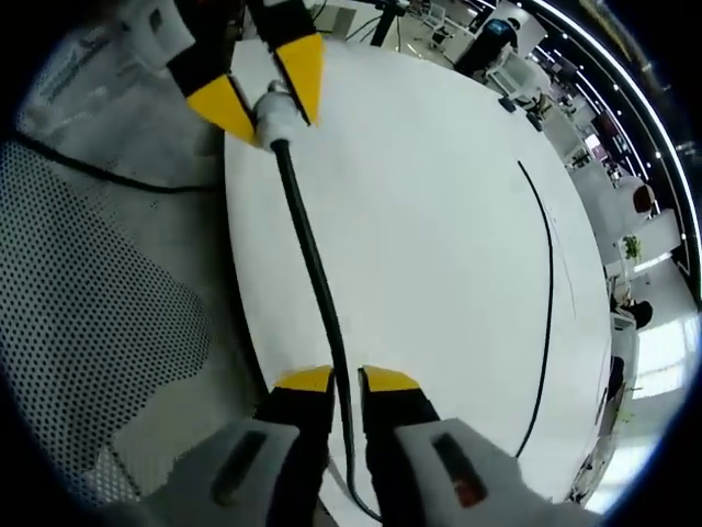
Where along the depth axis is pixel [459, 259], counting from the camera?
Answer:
23.4cm.
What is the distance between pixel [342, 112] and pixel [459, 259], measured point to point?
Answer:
22.4cm.
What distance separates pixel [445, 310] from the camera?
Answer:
21.2cm.
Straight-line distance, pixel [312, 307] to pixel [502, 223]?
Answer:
28.9cm.
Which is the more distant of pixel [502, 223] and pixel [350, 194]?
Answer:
Pixel [502, 223].
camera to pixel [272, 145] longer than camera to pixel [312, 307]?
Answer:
Nope.
